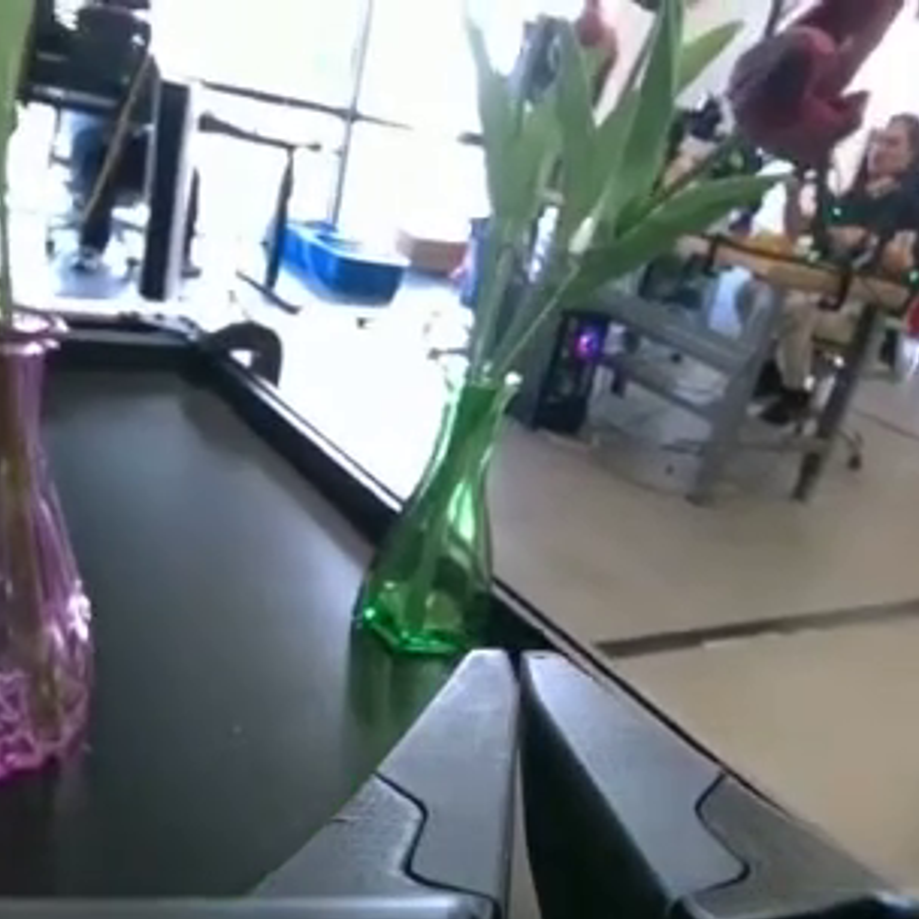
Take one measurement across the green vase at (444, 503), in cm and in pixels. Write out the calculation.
True span ≈ 12.3 cm
Endpoints: (411, 655), (471, 383)
Apparent span = √((471 − 411)² + (655 − 383)²) = 279 px
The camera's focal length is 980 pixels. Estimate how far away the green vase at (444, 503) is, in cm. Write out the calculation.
Distance from the camera = focal length × true span / apparent span = 980 × 12.3 / 279 = 43.2 cm
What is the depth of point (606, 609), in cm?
246.7
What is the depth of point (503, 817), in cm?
6.7
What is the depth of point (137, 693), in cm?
37.1
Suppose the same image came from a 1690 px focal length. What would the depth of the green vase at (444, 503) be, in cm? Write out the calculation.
Distance from the camera = focal length × true span / apparent span = 1690 × 12.3 / 279 = 74.5 cm
